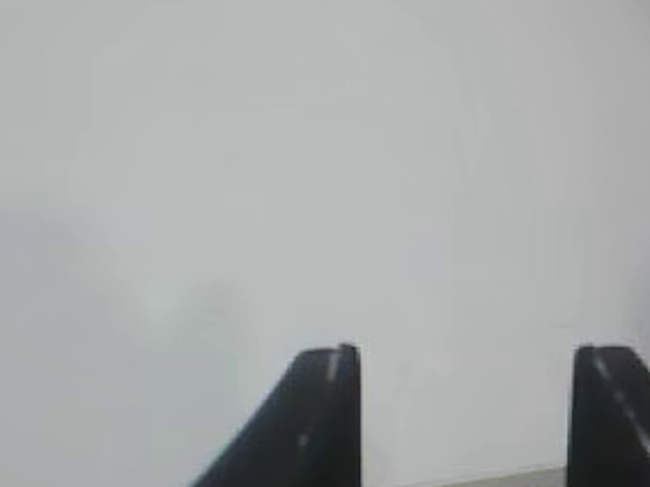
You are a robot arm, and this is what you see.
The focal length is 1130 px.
The range from the camera to the spot at pixel x=210, y=334 is 14.9 inches.
The camera's distance to the spot at pixel x=40, y=276 comes out to 15.8 inches.
Of the spot at pixel x=311, y=465 and the spot at pixel x=95, y=260, nearest the camera position is the spot at pixel x=311, y=465.
